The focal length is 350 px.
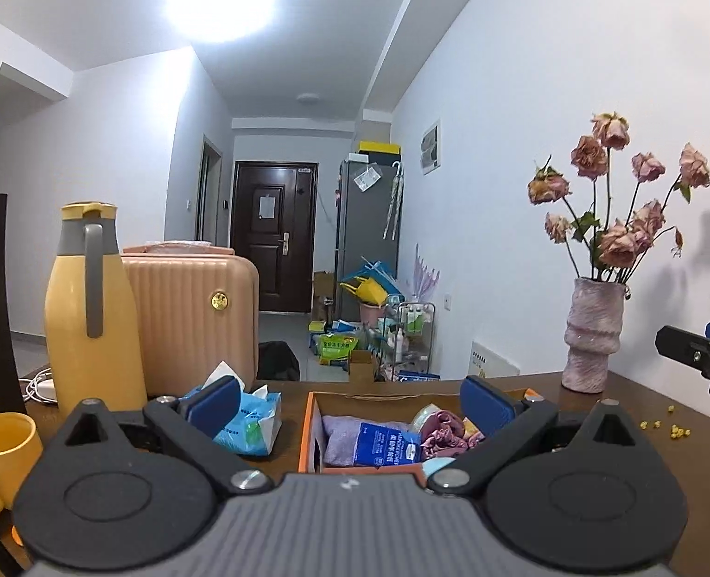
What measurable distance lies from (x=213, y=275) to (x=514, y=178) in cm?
123.6

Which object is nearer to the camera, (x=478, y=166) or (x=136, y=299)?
(x=136, y=299)

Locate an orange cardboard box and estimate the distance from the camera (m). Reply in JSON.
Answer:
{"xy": [309, 429], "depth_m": 0.342}

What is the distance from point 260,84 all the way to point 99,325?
3603 millimetres

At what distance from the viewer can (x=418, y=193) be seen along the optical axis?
8.381 ft

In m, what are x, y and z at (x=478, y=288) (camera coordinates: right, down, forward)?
(0.588, 0.001, 1.590)

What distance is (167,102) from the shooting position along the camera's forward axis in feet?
7.292

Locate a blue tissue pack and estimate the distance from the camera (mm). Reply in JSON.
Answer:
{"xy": [249, 418], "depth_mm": 386}

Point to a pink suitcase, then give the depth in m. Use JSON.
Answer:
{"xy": [191, 318], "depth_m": 0.464}

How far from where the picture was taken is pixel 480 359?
1489 millimetres

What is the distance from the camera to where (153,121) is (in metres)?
2.222

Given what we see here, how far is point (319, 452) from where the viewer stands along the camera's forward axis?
0.353m

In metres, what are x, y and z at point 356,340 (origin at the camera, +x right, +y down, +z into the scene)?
(0.013, 0.416, 2.771)

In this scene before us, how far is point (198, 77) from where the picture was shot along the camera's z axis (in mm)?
2515

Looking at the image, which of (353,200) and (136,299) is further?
(353,200)

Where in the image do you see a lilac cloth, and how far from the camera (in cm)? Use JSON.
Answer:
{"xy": [342, 436], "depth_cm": 38.8}

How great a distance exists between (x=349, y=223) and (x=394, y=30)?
1.683 metres

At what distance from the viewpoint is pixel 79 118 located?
2.084m

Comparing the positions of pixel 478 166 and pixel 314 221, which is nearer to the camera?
pixel 478 166

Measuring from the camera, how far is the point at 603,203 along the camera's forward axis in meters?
0.763

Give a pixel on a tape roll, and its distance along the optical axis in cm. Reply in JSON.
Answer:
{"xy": [426, 413], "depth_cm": 41.3}

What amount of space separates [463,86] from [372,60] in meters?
1.354

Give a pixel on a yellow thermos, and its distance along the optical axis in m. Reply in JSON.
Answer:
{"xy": [91, 309], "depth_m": 0.286}
